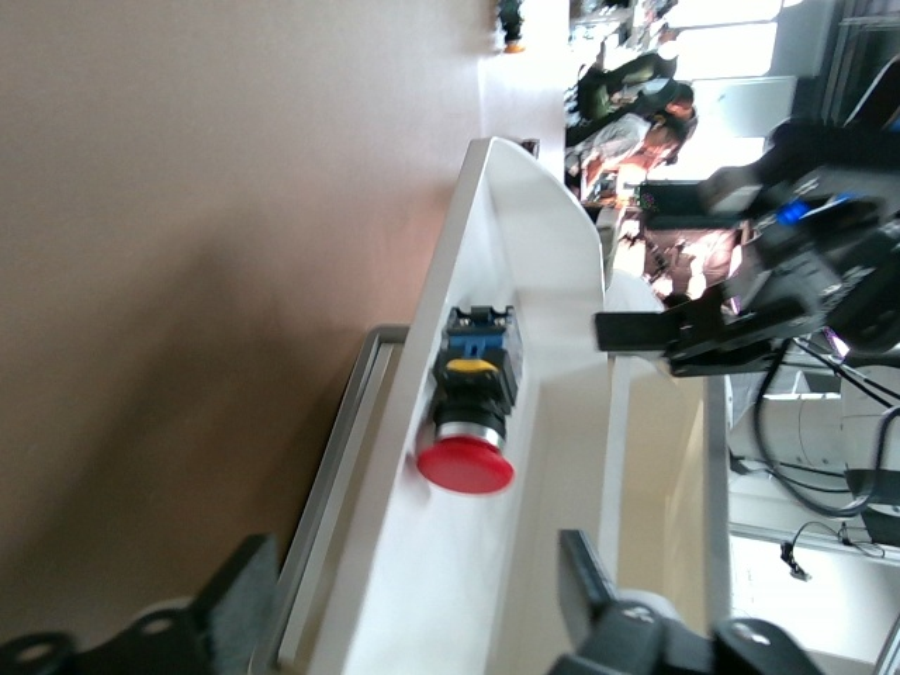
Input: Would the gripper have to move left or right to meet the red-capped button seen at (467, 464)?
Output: Hmm, right.
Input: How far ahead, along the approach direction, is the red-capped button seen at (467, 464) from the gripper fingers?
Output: About 2.0 inches.
